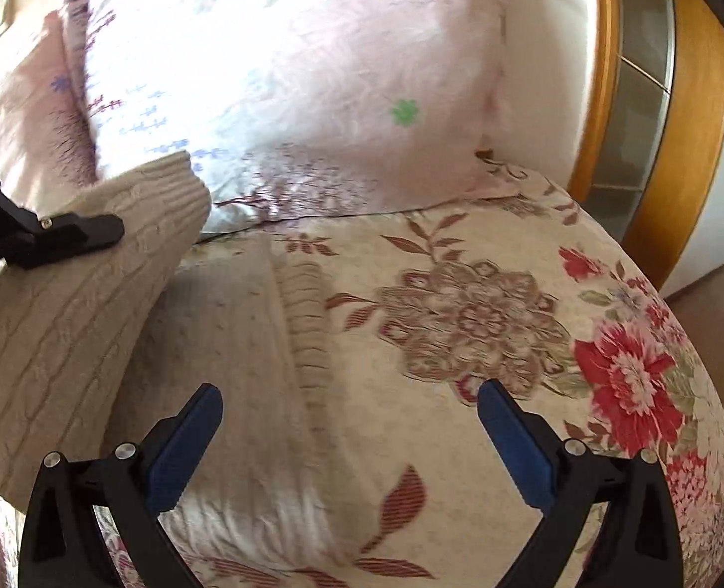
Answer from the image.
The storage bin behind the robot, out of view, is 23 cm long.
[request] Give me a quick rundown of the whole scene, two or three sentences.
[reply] A beige cable-knit item is on a cream surface with a floral print, and part of it is lifted at the left next to a black gripper part. Another black gripper with blue pads is open at the bottom of the view. Pale patterned pillows sit at the back, with a wood-framed panel at the upper right.
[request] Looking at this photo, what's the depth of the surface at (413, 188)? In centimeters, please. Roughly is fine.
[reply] 27 cm
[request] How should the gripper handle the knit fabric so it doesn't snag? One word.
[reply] Gently
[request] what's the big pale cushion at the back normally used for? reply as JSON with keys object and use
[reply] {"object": "pillow", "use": "supporting the head or back while resting"}
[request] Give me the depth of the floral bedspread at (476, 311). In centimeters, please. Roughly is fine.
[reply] 21 cm
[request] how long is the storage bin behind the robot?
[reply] The storage bin is 23 cm long.
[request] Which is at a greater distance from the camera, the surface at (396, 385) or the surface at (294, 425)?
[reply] the surface at (396, 385)
